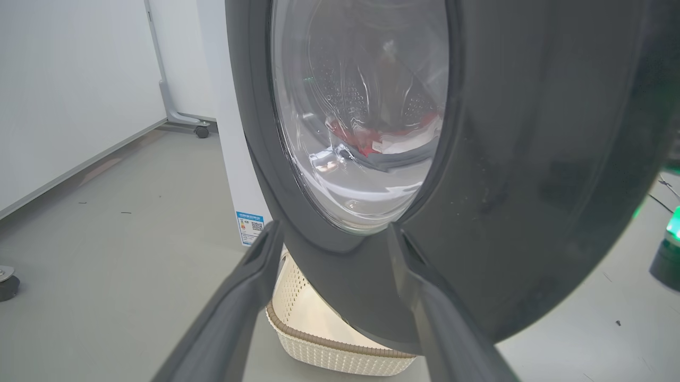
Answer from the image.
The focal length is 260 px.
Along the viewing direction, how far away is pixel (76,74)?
73.1 centimetres
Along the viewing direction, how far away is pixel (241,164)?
50.1 centimetres
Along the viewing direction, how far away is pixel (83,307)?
51.3 centimetres
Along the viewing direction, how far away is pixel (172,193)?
84.0 centimetres
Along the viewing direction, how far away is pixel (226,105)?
42.7 centimetres
